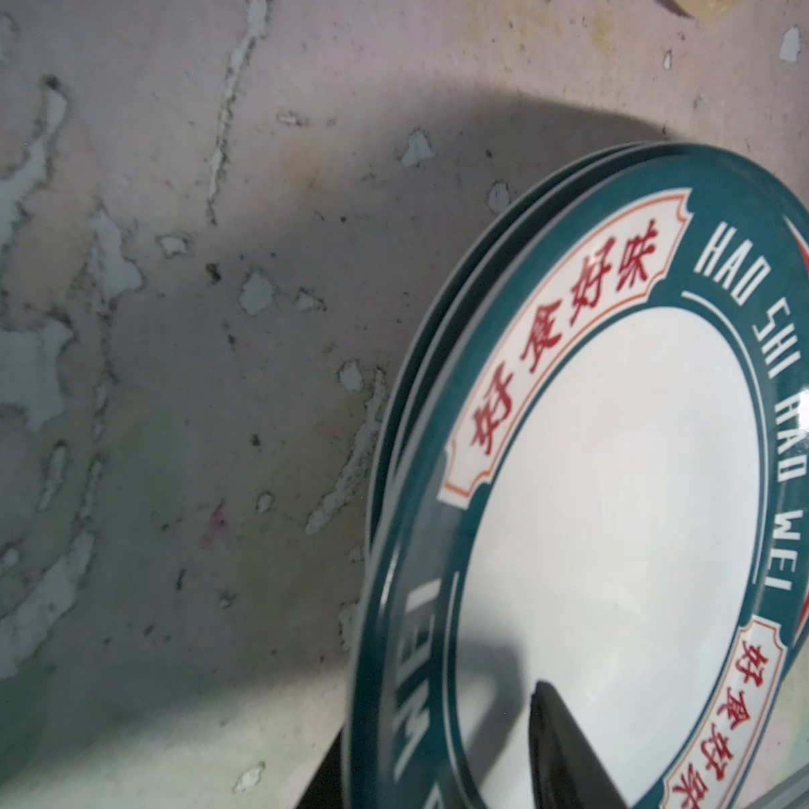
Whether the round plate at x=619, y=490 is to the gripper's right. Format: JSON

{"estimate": true}

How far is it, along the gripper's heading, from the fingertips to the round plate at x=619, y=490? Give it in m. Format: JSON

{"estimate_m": 0.040}

